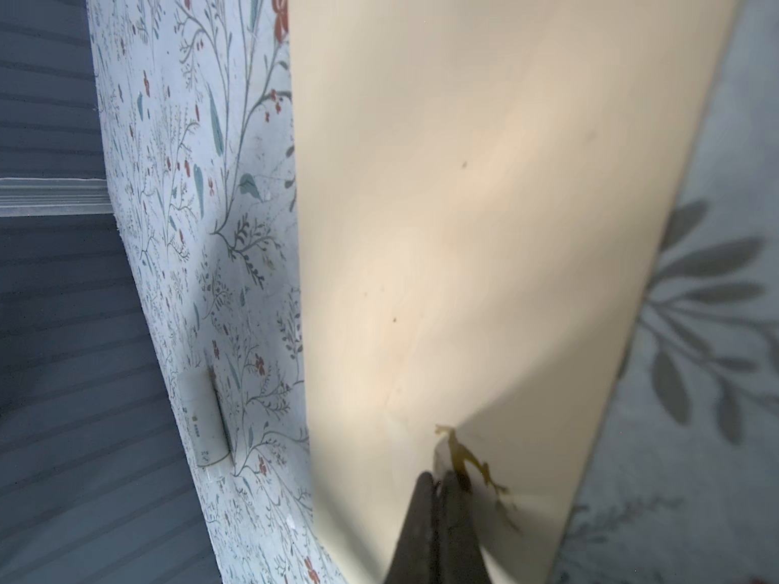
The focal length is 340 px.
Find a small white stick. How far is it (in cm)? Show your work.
Position in the image: (204, 416)
Opposite edges: (192, 369), (214, 464)
Size in pixels = √((214 - 192)² + (464 - 369)²) = 98 px
Physical size ≈ 8.1 cm
Distance from the camera = focal length · physical size / size in pixels = 340 · 8.1 / 98 = 28.1 cm
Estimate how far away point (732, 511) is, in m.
0.051
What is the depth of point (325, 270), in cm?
11.9
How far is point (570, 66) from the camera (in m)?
0.053
